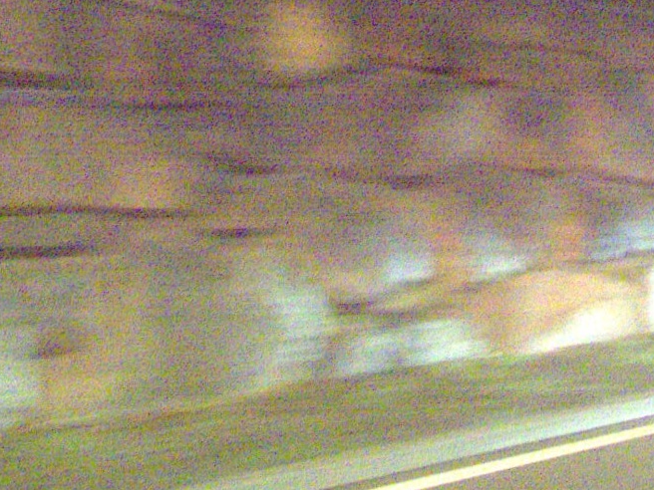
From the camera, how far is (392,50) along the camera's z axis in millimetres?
6331

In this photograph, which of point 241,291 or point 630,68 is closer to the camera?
point 241,291

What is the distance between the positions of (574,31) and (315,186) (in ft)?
7.92

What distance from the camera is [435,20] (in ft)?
21.2

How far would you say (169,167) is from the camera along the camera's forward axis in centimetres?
557

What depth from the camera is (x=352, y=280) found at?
19.9 ft

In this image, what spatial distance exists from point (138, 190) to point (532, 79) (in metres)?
2.92

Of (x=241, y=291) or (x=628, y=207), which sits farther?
(x=628, y=207)

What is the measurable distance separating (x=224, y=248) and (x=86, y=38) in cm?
130

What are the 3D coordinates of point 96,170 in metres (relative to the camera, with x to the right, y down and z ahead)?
(-1.16, -0.38, 5.44)

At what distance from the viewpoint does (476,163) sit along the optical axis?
665 cm

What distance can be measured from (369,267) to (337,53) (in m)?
1.29

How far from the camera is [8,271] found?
533 cm

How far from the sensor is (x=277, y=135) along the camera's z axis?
19.3 feet

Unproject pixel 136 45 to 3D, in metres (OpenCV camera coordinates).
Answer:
(-1.00, -1.03, 5.54)

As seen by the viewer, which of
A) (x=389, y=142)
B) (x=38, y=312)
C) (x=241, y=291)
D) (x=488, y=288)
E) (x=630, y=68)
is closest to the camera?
(x=38, y=312)

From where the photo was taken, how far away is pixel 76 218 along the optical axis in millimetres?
5403

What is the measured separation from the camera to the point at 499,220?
21.7 ft

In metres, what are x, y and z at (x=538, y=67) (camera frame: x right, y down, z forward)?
(1.50, -1.22, 6.90)

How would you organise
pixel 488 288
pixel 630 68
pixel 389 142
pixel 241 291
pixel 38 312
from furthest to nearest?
pixel 630 68 → pixel 488 288 → pixel 389 142 → pixel 241 291 → pixel 38 312

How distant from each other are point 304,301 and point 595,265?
2.41 m

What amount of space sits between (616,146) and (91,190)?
149 inches

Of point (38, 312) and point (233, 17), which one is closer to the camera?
point (38, 312)
